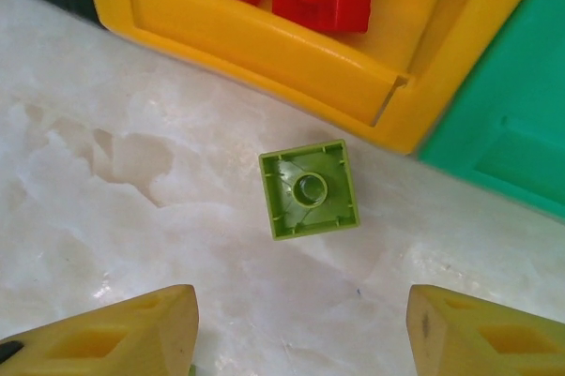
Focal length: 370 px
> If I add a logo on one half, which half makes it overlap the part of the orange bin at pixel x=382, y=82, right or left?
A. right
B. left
A
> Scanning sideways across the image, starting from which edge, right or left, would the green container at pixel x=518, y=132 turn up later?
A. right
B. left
B
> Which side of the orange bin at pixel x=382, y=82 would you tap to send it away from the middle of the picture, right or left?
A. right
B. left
B
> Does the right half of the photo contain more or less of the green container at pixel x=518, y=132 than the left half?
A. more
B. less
A
